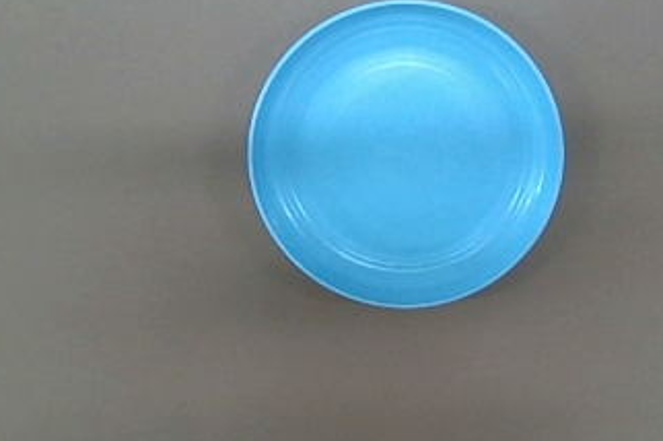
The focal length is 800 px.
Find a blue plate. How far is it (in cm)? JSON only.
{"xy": [404, 155], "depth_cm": 51.7}
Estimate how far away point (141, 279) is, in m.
0.55
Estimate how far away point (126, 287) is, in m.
0.55
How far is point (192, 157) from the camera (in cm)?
52.3
